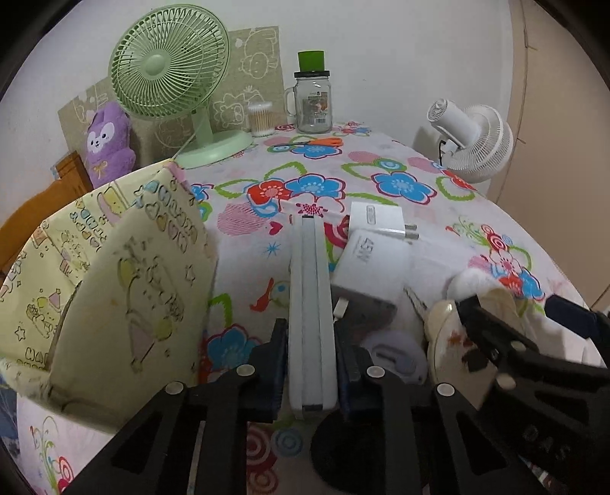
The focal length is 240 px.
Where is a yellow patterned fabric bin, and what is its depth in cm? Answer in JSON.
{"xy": [114, 267], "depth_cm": 6.7}
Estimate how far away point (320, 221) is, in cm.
15.2
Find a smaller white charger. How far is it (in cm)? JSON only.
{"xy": [377, 222], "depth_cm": 17.7}
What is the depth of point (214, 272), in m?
0.186
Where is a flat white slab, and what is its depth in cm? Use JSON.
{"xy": [310, 289], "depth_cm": 11.5}
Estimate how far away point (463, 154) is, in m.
0.530
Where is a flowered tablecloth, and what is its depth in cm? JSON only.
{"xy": [244, 243], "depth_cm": 20.7}
